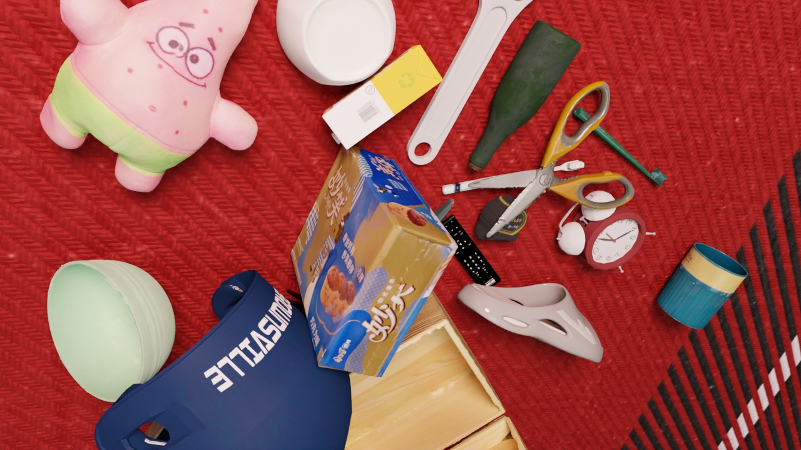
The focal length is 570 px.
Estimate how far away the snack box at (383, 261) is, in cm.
58.5
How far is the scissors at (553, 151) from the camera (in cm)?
69.3
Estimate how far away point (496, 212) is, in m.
0.71
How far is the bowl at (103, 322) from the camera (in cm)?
60.9
